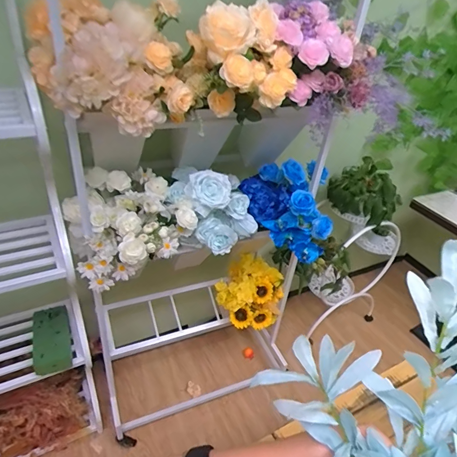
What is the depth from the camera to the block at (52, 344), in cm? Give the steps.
Edge pixels: (50, 308), (53, 373)
Real size across the view: about 21.4 cm
Size in pixels = sqrt((53 - 50)^2 + (373 - 308)^2) = 65 px
Focal length: about 360 px
Distance from the camera = focal length * real size / size in pixels = 360 * 21.4 / 65 = 118.5 cm
